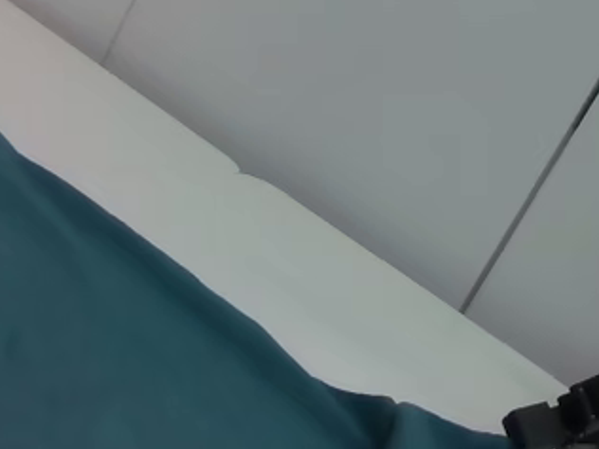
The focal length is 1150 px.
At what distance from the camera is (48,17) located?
1047 mm

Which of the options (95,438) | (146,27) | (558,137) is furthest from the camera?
(146,27)

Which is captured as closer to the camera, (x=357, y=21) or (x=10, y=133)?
(x=10, y=133)

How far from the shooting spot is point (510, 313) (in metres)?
0.884

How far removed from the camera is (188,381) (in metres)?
0.511

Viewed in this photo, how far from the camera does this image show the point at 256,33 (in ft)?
3.157

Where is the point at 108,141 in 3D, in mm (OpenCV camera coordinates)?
(-131, -58, 807)

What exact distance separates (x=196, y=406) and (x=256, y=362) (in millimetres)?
60

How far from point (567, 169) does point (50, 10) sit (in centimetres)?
48.7

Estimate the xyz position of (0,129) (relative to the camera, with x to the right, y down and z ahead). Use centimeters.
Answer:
(-18.0, -5.8, 71.2)

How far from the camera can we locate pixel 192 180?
826 mm

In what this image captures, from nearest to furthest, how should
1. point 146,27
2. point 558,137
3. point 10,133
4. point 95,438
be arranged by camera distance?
point 95,438 → point 10,133 → point 558,137 → point 146,27

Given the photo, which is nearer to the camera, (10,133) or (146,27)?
(10,133)

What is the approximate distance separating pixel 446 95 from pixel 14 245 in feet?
1.450

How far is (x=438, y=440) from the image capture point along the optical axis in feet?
1.716

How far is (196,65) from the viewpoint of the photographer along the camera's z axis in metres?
0.988

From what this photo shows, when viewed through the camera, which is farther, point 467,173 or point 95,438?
point 467,173

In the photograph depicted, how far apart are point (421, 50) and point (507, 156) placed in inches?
4.29

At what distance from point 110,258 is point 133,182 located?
16.9 centimetres

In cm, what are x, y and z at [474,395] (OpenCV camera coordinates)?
(10.9, 10.6, 71.6)

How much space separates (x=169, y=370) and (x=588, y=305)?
442 millimetres

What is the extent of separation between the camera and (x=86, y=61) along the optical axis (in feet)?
3.215

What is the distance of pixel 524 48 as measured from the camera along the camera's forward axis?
2.846 feet
